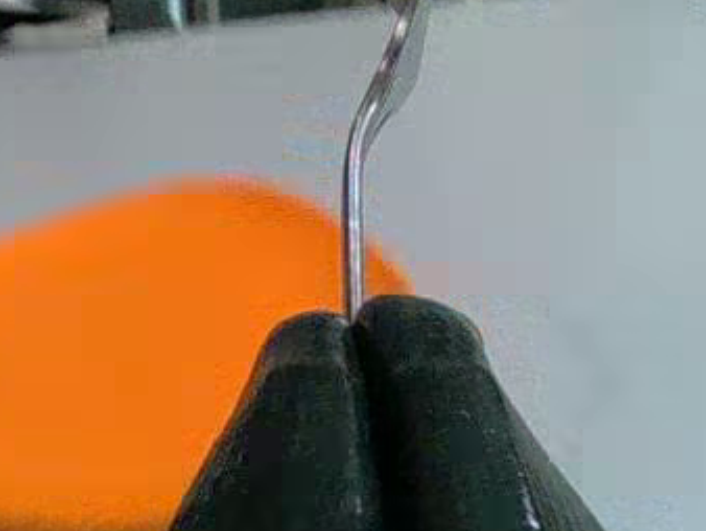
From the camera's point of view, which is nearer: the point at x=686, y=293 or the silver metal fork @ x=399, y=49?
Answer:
the silver metal fork @ x=399, y=49
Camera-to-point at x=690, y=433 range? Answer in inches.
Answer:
10.1 inches
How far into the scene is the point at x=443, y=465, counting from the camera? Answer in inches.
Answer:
2.6 inches
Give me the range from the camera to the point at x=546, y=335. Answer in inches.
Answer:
11.8 inches
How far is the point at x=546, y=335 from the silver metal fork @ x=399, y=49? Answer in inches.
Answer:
7.9 inches
